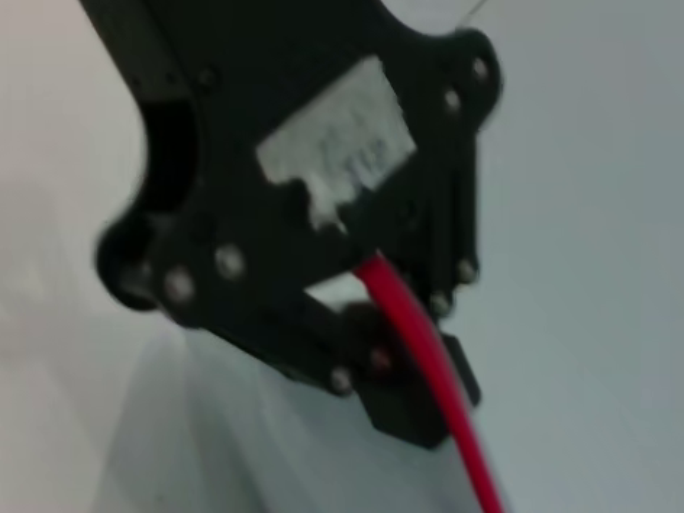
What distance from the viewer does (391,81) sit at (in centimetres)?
15.8

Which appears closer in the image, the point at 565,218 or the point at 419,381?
the point at 419,381

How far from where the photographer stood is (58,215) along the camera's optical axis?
36.3 centimetres

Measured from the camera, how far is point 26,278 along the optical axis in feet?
1.117

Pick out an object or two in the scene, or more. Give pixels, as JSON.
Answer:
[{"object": "zipper", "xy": [478, 483]}]

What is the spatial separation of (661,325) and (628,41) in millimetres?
158

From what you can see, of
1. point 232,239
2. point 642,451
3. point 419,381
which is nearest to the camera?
point 232,239

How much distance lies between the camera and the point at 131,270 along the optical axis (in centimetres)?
14.7

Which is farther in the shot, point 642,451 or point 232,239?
point 642,451

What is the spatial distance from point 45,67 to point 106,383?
0.147 metres

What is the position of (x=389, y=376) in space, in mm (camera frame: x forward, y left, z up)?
(180, -10, -25)

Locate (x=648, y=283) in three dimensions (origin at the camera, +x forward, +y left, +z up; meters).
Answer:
(0.420, -0.148, -0.013)

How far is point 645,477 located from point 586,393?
1.84 inches

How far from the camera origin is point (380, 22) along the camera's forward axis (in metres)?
0.156

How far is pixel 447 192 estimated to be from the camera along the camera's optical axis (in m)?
0.171

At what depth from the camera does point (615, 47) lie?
1.550 feet

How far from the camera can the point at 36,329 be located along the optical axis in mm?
332

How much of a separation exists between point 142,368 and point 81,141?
106 mm
